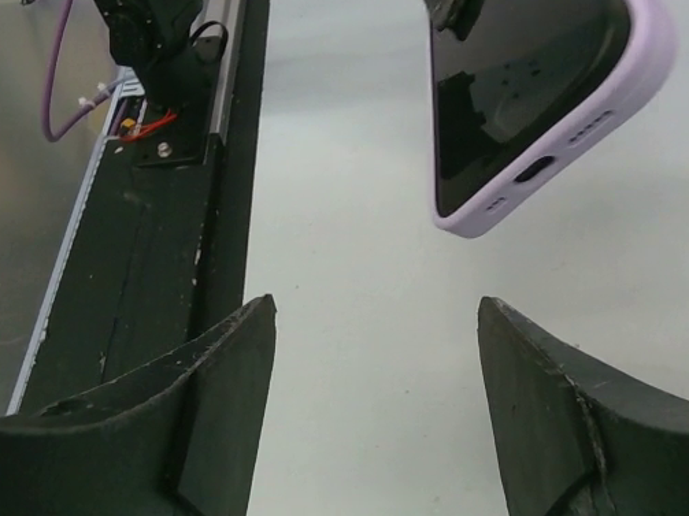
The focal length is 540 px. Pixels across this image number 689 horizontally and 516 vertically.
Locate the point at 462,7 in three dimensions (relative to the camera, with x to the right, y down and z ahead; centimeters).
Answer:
(4.0, -8.5, 17.6)

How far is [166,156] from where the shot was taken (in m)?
0.527

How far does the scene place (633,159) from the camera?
452 mm

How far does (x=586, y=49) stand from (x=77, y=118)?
57.4cm

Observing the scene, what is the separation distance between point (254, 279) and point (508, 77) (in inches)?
13.16

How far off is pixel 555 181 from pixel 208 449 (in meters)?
0.423

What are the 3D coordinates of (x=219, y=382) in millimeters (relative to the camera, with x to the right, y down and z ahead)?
(-23, 23, 101)

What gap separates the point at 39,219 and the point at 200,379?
0.502 metres

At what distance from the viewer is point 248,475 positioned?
0.407ft

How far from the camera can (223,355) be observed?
0.344ft

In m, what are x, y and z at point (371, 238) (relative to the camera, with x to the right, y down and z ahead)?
(0.023, -0.016, 0.447)

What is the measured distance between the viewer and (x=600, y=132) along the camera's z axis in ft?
0.364

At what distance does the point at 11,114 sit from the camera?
61.6cm

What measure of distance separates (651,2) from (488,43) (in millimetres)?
60

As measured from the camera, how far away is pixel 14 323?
453 mm

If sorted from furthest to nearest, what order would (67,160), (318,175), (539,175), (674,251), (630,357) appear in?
1. (67,160)
2. (318,175)
3. (674,251)
4. (630,357)
5. (539,175)

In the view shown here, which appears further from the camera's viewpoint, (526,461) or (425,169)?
(425,169)

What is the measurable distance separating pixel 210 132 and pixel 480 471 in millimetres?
399

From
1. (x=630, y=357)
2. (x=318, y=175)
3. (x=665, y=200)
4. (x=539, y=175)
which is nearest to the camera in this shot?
(x=539, y=175)

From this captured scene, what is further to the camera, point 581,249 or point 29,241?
point 29,241

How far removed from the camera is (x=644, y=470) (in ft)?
0.180

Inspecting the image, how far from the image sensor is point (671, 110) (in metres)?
0.477

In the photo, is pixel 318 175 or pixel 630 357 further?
pixel 318 175
